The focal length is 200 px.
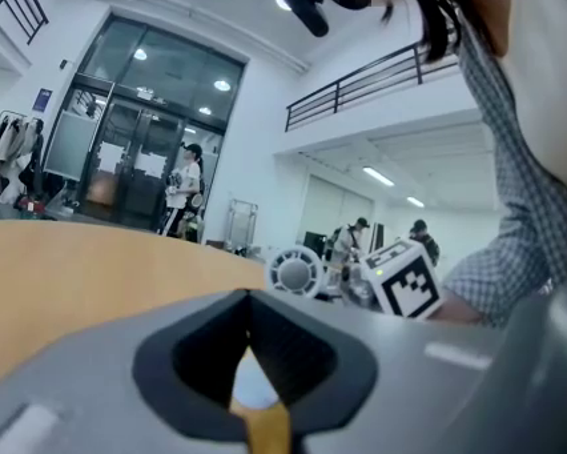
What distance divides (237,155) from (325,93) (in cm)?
171.1

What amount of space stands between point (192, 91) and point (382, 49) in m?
2.90

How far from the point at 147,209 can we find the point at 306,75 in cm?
369.4

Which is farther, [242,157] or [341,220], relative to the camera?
[341,220]

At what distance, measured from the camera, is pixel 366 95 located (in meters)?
2.22

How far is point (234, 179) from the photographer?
3035 millimetres

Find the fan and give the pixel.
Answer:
(294, 272)

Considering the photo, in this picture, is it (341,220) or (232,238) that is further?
(341,220)

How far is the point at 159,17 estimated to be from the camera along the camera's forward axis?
1.68 m

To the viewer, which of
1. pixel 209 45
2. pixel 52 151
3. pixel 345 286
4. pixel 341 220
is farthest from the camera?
pixel 341 220

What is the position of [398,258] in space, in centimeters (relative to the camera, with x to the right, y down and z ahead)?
(10.5, 3.1, 18.1)

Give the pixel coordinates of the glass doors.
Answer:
(155, 168)

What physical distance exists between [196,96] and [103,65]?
1609mm

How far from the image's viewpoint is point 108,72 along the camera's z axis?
67.04 inches

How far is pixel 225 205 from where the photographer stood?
9.915 feet

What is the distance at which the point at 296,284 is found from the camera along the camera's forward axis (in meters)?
0.21

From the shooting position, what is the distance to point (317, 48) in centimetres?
285.0

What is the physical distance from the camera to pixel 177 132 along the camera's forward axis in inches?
101.81

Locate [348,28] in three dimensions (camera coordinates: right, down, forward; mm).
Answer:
(1254, -3109, 2365)
